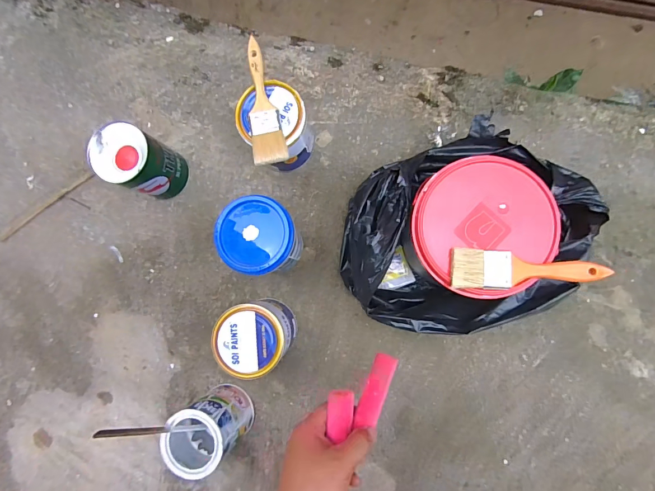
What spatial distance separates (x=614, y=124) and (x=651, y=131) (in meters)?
0.06

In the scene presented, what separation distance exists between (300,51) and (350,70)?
121mm

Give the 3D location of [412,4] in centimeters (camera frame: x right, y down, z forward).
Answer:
(43.1, -122.1, 184.0)

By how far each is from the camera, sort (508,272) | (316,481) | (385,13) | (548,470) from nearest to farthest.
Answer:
(316,481), (508,272), (548,470), (385,13)

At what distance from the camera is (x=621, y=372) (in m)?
0.62

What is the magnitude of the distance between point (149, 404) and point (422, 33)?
1.98m

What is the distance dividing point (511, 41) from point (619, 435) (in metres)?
1.88

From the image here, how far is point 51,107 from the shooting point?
2.414 feet

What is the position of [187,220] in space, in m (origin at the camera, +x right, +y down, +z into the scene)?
(-0.269, -0.049, 0.702)

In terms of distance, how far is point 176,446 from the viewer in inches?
23.59

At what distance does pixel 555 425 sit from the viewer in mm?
620

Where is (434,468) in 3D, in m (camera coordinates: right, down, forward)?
(0.185, 0.388, 0.632)

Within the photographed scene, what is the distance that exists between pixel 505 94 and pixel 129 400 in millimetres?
940

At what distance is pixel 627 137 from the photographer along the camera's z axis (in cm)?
66.4

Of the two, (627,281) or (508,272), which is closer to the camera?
(508,272)

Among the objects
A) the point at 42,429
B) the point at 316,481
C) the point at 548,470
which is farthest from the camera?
the point at 42,429

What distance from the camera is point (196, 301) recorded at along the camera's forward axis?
0.70m

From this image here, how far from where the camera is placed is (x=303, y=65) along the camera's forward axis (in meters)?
0.73

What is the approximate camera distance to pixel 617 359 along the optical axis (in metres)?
0.62

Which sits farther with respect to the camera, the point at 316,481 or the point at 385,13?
the point at 385,13

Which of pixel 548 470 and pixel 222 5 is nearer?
pixel 548 470

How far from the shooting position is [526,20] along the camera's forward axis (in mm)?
1855

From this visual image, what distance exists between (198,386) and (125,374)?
0.487 feet
